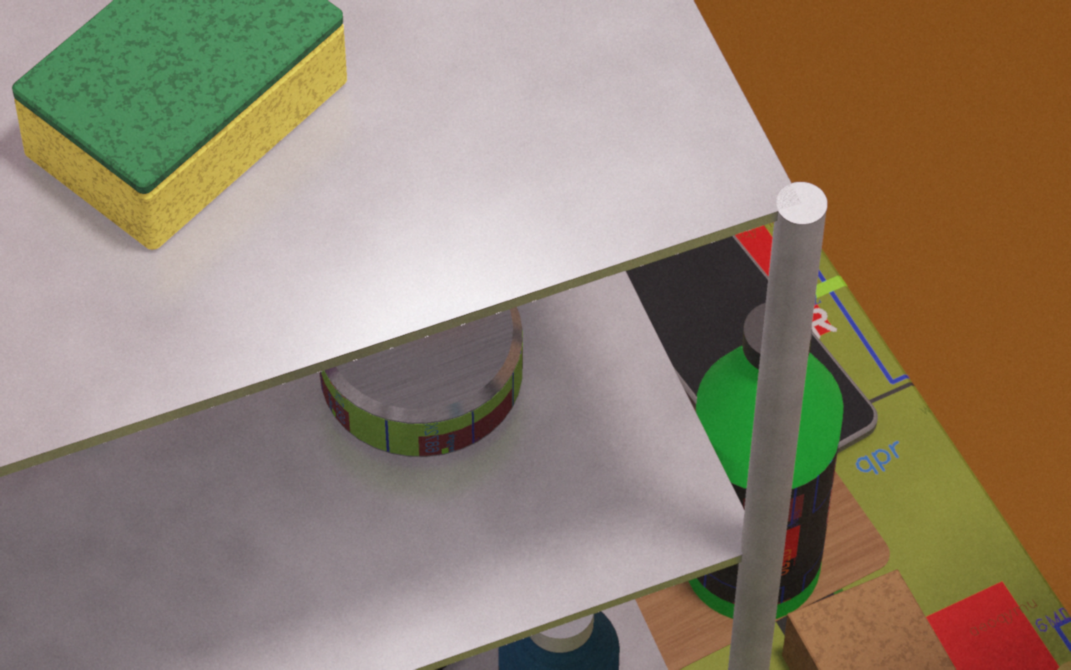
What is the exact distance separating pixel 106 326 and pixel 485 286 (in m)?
0.131

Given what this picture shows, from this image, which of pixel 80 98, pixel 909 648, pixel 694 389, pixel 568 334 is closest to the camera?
pixel 80 98

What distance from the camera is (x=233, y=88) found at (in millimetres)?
1234

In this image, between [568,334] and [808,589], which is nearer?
[568,334]

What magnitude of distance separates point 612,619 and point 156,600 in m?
0.333

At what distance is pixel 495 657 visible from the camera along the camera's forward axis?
1.707 m

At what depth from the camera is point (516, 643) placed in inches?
62.94

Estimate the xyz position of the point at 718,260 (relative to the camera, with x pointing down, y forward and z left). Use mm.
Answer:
(-38, 1830, -93)

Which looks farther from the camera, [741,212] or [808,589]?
[808,589]

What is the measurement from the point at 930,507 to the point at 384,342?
1.947 ft

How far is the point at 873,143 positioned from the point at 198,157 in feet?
5.596

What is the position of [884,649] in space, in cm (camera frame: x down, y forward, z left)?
(14.6, 166.9, -16.2)

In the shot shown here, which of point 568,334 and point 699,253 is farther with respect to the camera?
point 699,253

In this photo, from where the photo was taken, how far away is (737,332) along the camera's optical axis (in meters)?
1.806

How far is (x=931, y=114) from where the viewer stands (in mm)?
2903

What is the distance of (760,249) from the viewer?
1.844 m

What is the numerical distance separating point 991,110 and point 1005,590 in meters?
1.217

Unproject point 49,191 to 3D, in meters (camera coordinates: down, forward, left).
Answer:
(-0.050, 1.259, 0.170)

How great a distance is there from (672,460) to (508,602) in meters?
0.095

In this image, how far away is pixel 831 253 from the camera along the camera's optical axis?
2.828 m

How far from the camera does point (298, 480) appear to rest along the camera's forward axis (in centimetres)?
147.8

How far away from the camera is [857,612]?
5.511 feet

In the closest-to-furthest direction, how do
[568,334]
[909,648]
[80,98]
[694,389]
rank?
[80,98], [568,334], [909,648], [694,389]
